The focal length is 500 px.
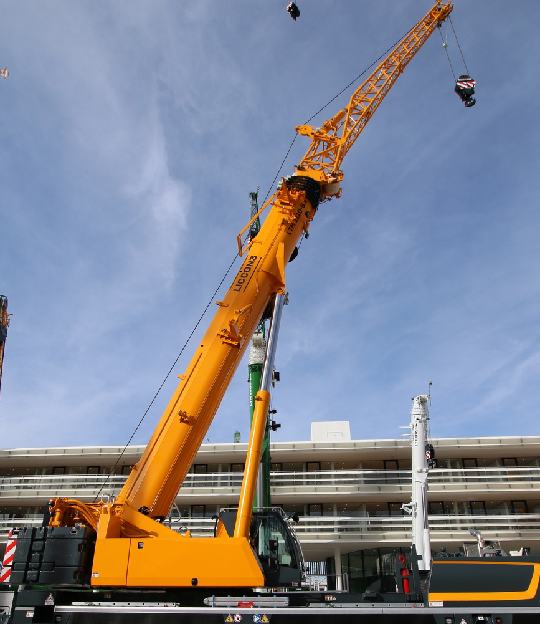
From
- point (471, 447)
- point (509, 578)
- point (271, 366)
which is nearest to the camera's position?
point (509, 578)

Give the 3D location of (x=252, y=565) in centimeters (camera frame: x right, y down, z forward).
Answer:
(-33, 473, 938)

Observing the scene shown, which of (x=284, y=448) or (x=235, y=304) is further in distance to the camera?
(x=284, y=448)

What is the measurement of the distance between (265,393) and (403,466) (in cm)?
3162

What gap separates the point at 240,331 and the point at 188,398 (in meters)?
2.04

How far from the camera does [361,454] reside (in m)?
36.5

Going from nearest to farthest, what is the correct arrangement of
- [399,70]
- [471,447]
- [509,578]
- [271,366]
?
[509,578], [271,366], [399,70], [471,447]

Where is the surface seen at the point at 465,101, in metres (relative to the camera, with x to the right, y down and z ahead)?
(8.04, -8.63, 20.68)

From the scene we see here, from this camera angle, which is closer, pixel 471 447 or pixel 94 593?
pixel 94 593

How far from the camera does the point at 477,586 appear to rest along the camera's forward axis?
30.2 feet

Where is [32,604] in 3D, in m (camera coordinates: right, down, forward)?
(-4.58, 5.62, 9.65)

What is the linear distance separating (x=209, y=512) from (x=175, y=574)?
96.5ft

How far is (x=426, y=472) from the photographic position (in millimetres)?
20759

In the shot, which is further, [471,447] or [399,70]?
[471,447]

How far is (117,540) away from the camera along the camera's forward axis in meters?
9.45

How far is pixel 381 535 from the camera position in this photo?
31913mm

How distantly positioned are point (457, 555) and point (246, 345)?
251 inches

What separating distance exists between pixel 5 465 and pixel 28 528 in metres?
34.3

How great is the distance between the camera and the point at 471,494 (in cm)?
3346

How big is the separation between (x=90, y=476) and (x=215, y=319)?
28092 mm

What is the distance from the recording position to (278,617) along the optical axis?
366 inches

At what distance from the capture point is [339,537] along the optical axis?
105ft

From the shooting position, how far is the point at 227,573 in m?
9.33
